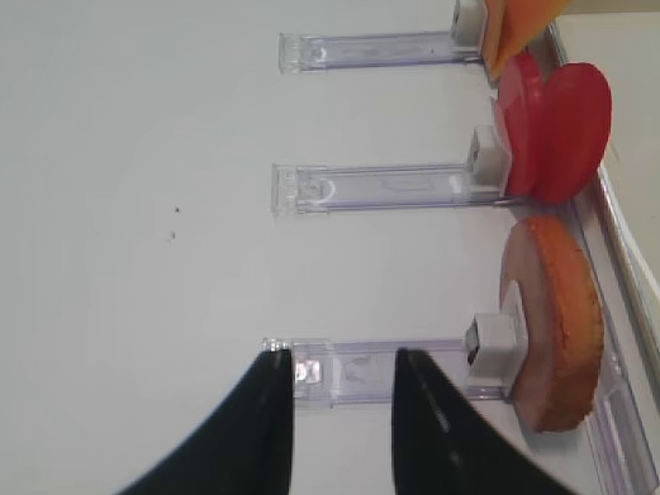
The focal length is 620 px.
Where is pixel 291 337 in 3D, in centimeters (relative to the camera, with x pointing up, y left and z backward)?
(-5.0, 2.1, -34.6)

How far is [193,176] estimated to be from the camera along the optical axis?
1.376ft

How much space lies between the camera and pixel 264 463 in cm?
8.7

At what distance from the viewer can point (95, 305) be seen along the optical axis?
37.0 cm

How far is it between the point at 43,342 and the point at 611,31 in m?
0.451

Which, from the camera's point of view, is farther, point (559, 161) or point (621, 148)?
point (621, 148)

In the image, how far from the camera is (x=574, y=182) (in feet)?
1.103

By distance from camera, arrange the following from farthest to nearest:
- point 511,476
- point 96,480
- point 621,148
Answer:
1. point 621,148
2. point 96,480
3. point 511,476

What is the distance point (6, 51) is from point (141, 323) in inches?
11.91

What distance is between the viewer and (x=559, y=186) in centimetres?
34.4

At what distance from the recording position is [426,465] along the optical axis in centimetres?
8.7

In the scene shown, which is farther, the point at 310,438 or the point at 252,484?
the point at 310,438

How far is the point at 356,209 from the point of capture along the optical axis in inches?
15.48

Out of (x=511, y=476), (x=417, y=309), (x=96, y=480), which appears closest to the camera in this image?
(x=511, y=476)

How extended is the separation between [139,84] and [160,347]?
0.747ft

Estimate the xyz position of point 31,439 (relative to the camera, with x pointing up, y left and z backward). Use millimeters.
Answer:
(-99, 154, -328)

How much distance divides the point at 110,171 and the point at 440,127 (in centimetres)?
22.9

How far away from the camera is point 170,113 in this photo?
457mm

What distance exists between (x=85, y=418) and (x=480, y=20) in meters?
0.365

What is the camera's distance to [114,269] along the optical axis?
383 mm

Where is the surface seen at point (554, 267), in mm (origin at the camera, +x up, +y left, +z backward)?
(-8, -90, -248)

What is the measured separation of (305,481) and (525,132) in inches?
8.45

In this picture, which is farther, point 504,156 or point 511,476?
point 504,156
